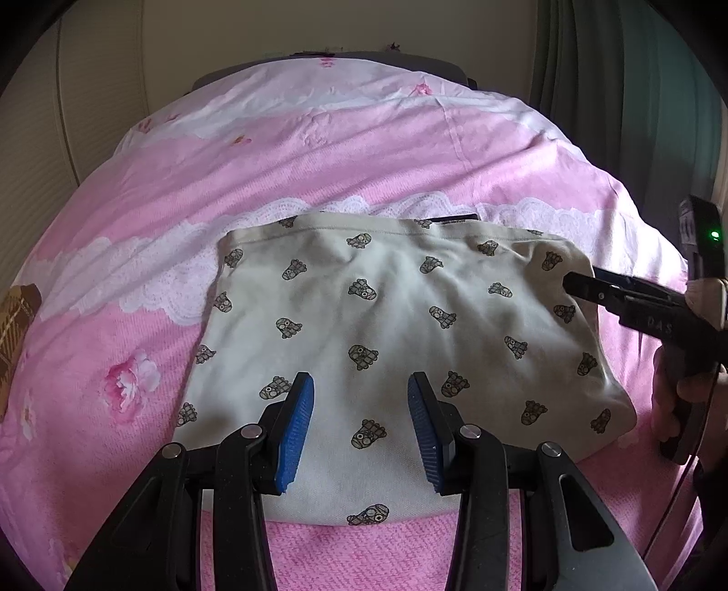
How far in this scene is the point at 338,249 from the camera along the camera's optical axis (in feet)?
0.769

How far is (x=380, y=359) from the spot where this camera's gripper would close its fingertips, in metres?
0.067

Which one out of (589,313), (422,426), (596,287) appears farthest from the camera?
(589,313)

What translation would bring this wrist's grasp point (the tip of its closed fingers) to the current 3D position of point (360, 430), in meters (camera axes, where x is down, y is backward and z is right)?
(0.041, -0.032, 0.000)

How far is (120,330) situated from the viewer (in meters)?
0.197

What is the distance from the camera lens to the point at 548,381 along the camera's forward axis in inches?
7.00

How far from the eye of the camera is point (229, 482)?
0.056m

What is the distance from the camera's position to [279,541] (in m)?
0.110

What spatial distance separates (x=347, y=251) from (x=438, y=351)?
0.112 meters

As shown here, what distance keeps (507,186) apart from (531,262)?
138mm

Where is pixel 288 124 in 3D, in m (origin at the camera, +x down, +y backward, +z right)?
(-0.308, -0.383, -0.120)

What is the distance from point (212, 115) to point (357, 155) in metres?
0.385

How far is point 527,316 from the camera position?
0.210m

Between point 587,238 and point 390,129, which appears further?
point 390,129

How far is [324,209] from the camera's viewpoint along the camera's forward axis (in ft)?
0.863

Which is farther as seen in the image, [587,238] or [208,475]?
[587,238]

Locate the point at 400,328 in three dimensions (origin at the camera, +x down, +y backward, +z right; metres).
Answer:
(0.015, -0.206, 0.030)

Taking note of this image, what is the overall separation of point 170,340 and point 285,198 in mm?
185

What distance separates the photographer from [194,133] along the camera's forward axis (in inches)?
15.76

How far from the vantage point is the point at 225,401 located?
0.539 feet

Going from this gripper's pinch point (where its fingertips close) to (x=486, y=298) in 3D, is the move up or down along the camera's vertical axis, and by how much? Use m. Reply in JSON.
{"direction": "up", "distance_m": 0.044}

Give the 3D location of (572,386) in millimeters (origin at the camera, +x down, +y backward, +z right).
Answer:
(62, -169, 167)

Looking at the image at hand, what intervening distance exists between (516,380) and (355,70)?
0.701 metres

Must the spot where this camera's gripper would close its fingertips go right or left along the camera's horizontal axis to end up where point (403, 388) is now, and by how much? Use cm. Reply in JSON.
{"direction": "right", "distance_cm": 2.9}

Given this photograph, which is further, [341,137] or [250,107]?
[250,107]

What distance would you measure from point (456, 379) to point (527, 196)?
10.58 inches

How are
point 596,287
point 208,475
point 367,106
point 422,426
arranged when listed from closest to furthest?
point 208,475 → point 422,426 → point 596,287 → point 367,106
